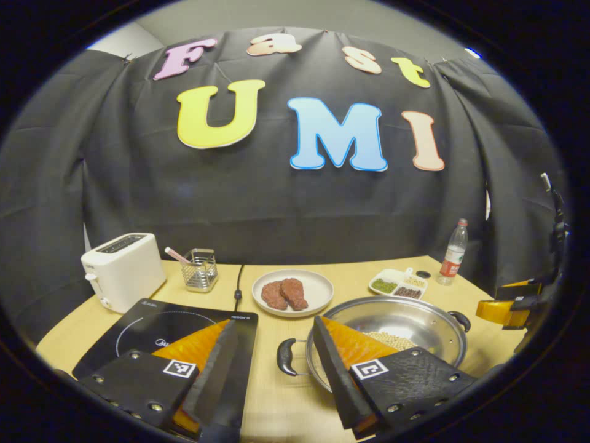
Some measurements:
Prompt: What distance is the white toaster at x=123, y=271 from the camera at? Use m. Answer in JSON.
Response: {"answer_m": 0.31}

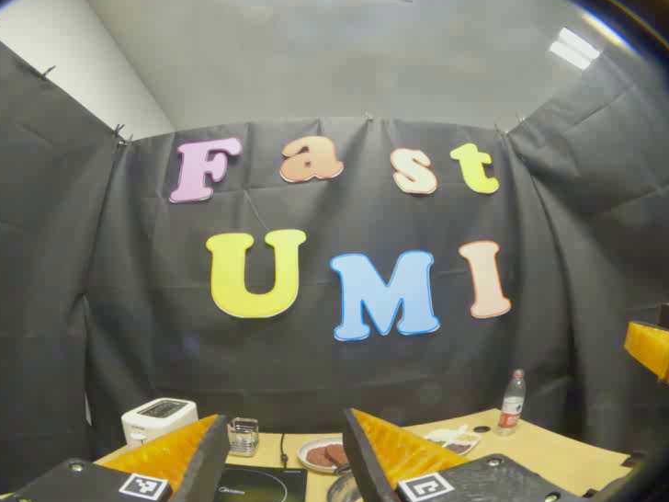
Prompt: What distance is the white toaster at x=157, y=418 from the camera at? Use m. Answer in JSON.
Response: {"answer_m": 0.48}

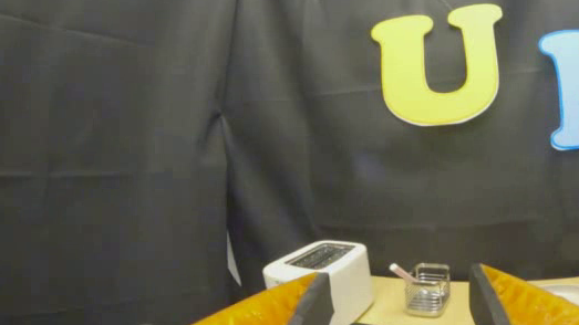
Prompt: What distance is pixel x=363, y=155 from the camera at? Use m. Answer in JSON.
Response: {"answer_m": 0.91}

